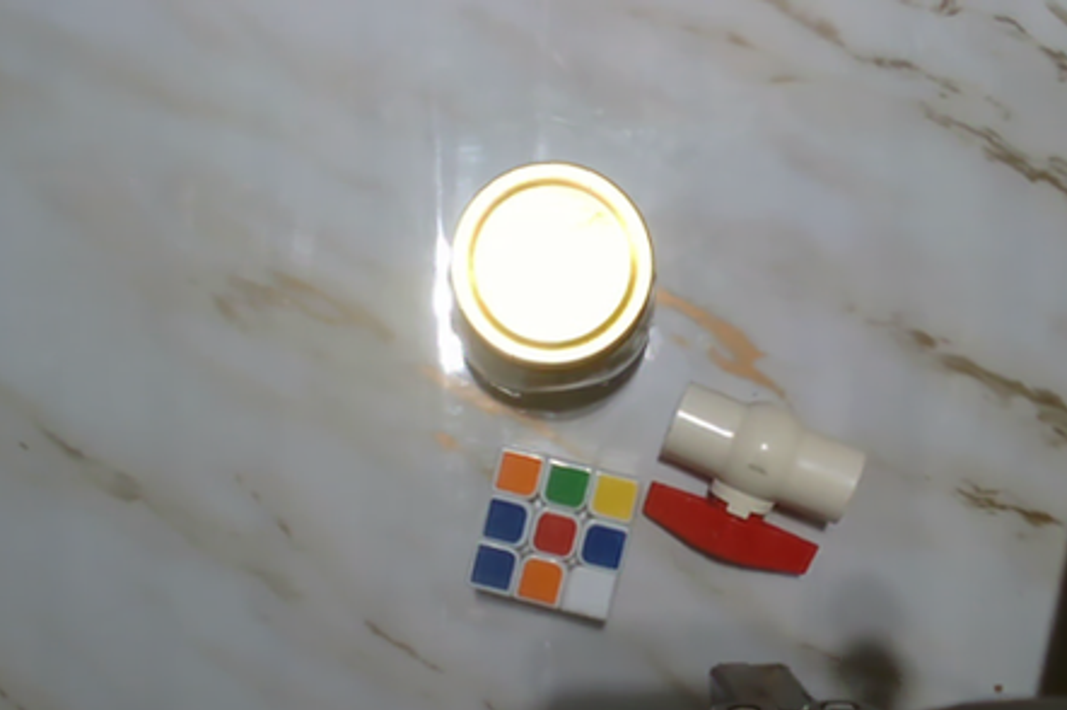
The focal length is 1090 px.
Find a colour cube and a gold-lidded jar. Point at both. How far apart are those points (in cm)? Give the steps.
Colour cube: pixel (563, 505), depth ~ 40.7 cm
Gold-lidded jar: pixel (554, 242), depth ~ 37.6 cm
Offset in the image plane ~ 9.3 cm
Depth offset = 40.7 - 37.6 = 3.1 cm
Distance = sqrt(offset in the image plane**2 + depth offset**2) = sqrt(9.3**2 + 3.1**2) = 9.8 cm
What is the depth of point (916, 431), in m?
0.46
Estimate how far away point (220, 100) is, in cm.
46.2
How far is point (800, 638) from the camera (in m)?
0.46
